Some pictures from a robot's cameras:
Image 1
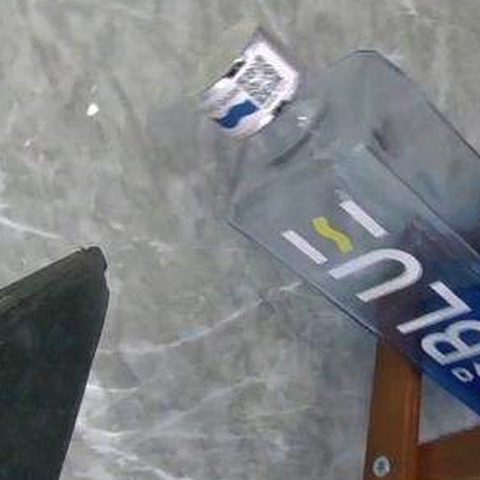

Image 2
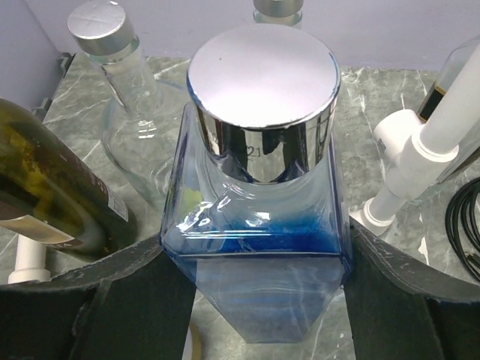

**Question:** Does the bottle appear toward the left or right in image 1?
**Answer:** right

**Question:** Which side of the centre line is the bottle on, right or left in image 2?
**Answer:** left

